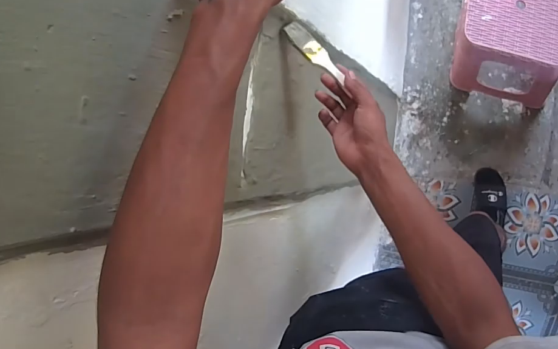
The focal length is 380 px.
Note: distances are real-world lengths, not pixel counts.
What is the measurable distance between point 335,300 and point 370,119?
0.761ft

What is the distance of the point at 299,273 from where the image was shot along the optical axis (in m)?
0.77

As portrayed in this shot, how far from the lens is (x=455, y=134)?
1203mm

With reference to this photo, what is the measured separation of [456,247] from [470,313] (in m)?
0.08

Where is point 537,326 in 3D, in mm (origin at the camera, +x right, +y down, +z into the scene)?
(968, 566, 1072)

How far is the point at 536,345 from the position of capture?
0.847ft

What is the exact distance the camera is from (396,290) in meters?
0.46

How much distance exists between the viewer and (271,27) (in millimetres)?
497

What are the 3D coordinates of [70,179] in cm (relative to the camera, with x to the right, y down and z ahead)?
(-16.9, 0.2, 27.0)

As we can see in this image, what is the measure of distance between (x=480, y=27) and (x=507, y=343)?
73.8 cm

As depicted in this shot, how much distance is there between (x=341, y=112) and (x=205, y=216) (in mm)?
336

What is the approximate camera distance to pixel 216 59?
0.26 meters

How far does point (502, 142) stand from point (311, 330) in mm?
1050

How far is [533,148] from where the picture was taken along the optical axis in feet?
3.50

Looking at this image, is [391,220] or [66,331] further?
[391,220]

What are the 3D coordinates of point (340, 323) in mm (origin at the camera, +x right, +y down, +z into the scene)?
(71, 175, 412)

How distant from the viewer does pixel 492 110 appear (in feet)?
3.74

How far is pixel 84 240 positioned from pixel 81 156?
7.7 cm

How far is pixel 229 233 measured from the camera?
51.5 centimetres
